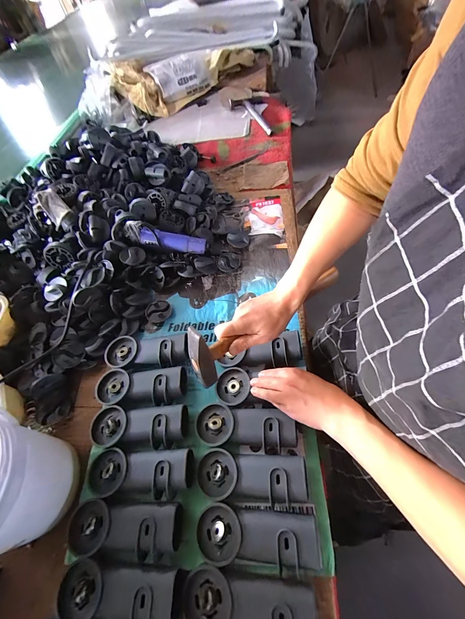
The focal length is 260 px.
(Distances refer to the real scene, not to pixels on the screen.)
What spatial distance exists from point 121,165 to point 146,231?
298 mm

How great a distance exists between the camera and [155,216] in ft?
2.260

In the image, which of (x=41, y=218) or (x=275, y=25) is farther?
(x=275, y=25)

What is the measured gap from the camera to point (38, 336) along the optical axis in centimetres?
55.5

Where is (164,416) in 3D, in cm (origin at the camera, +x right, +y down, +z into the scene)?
(-11.3, 17.7, 43.4)

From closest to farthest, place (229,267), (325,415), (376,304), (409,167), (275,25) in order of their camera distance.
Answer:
(409,167) → (376,304) → (325,415) → (229,267) → (275,25)

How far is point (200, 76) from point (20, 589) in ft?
5.180

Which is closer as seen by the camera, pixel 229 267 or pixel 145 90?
pixel 229 267

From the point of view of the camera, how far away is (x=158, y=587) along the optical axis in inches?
12.92

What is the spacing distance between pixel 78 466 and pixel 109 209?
0.566m

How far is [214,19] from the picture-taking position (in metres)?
1.395

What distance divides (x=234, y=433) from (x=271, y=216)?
0.552m

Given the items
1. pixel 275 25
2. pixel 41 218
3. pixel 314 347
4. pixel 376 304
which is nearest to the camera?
pixel 376 304

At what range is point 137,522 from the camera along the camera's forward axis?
37.2 centimetres

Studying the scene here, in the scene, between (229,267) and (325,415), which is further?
(229,267)

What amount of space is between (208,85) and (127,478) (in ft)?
4.738

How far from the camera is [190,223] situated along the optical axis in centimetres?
69.0

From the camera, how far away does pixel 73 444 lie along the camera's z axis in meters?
0.476

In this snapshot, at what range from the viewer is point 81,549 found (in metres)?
0.371

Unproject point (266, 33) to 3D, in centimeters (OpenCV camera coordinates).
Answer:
(16.9, -137.9, 131.0)

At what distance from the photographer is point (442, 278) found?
17.1 cm

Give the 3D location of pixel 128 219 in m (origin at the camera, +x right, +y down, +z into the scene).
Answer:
(-0.249, -0.216, 0.628)

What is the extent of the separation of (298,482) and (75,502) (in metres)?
0.369
